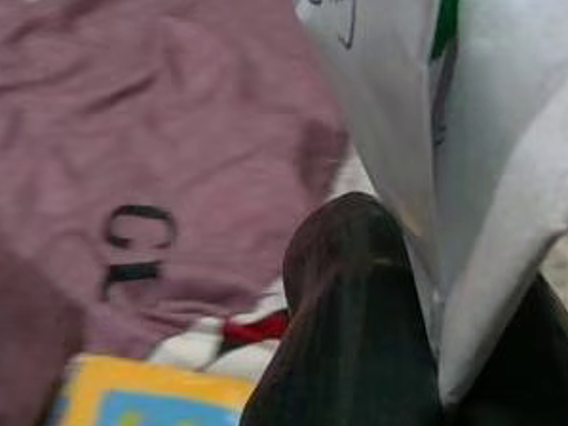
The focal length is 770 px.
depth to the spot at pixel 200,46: 58 cm
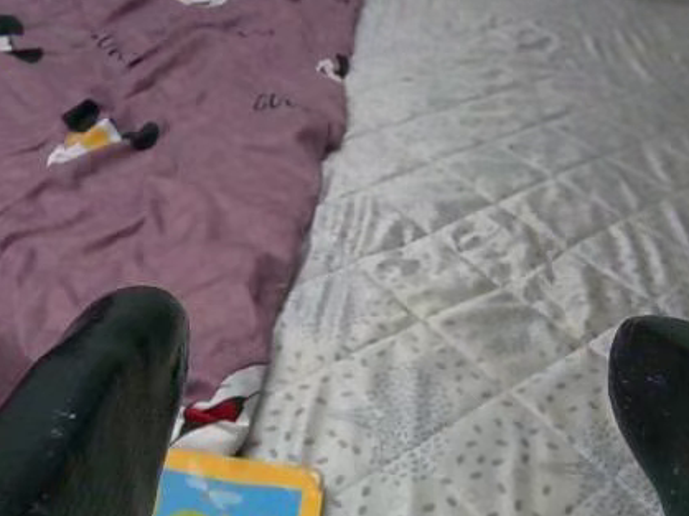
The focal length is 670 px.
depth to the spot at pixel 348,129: 82 cm
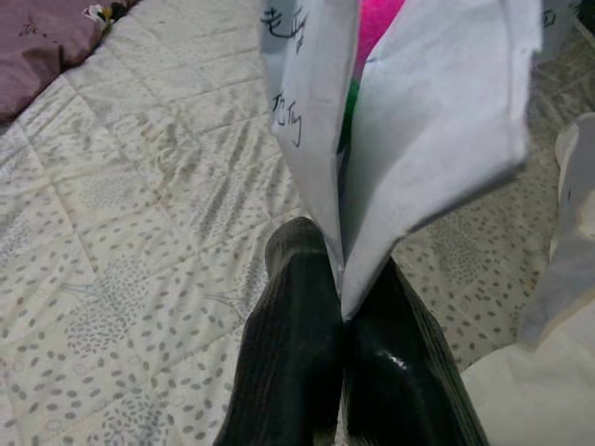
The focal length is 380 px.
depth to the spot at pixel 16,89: 57 cm
